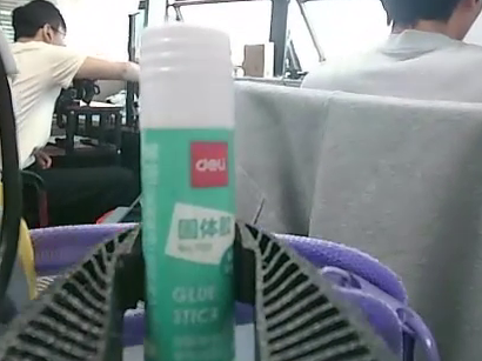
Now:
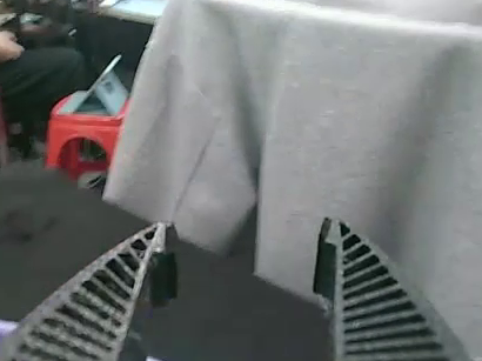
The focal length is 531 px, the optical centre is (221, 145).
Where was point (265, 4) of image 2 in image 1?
[307, 91]
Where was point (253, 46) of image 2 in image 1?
[296, 131]
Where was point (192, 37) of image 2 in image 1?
[238, 124]
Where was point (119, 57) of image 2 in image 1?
hidden
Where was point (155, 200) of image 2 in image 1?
hidden
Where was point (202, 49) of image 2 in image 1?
[248, 136]
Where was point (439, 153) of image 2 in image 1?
out of view
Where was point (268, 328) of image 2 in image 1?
out of view
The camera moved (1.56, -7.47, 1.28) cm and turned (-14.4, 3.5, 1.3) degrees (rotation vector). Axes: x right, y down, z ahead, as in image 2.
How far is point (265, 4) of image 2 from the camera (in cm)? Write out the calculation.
In image 1: (307, 91)
Lens distortion: small
Corrected for the turn = (307, 91) rotated by (14.4, -3.5, -1.3) degrees = (275, -51)
Parallax in y = -51 - 4 = -55 px
Pixels from centre = -51 - 145 = -196 px
Depth = (focal length · move down - pixels from centre · move ahead) / parallax = (531 · (-7.47) - (-196) · 1.28) / (-55) = (-3966.57 - (-250.88)) / (-55) = -3715.69 / (-55) = 67.6 cm
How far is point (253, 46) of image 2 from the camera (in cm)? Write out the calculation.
In image 1: (296, 131)
Lens distortion: small
Corrected for the turn = (296, 131) rotated by (14.4, -3.5, -1.3) degrees = (263, -7)
Parallax in y = -7 - 46 = -53 px
Pixels from centre = -7 - 145 = -152 px
Depth = (focal length · move down - pixels from centre · move ahead) / parallax = (531 · (-7.47) - (-152) · 1.28) / (-53) = (-3966.57 - (-194.56)) / (-53) = -3772.01 / (-53) = 71.2 cm
